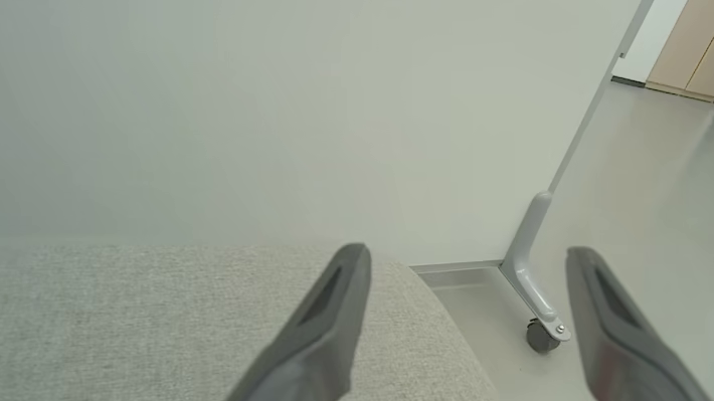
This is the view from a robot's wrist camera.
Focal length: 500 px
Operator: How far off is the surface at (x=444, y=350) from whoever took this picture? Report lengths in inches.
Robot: 13.5
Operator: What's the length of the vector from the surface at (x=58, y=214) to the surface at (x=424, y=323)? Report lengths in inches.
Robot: 17.8
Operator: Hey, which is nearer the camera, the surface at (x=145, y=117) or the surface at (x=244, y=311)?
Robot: surface at (x=244, y=311)
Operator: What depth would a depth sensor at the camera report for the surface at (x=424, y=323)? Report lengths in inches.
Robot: 14.3
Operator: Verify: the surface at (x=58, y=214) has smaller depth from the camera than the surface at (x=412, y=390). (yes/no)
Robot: No
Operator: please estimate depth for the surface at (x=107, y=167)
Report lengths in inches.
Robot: 23.4
